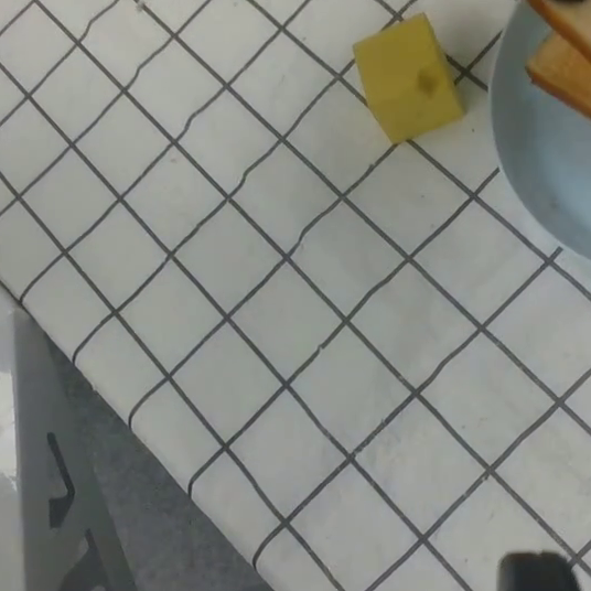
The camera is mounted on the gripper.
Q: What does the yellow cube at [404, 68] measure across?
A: 3.8 cm
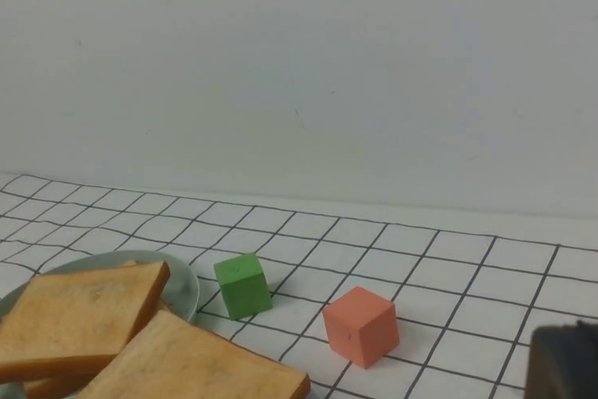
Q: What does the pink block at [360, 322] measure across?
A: 5.4 cm
